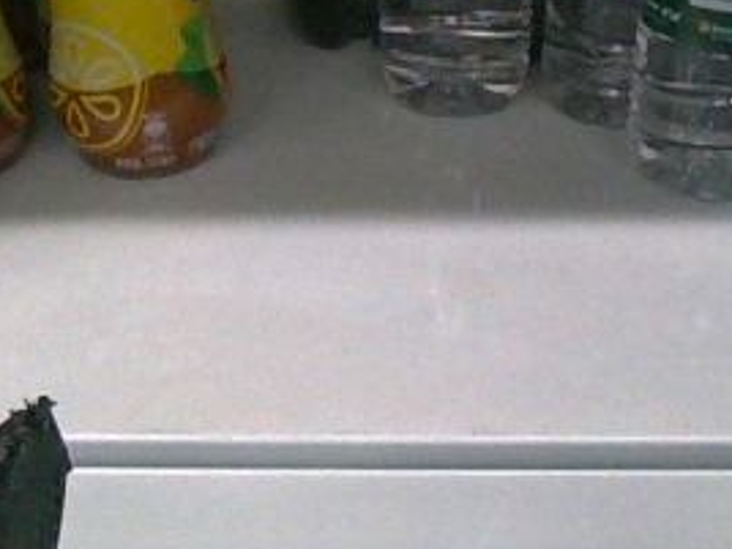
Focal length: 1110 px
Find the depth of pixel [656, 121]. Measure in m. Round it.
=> 0.40 m
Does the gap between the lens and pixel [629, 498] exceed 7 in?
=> yes
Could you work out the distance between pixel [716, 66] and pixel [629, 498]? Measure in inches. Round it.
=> 6 in
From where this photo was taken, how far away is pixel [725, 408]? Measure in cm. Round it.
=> 31 cm
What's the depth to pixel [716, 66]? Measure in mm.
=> 371 mm
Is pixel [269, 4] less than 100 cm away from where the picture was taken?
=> yes
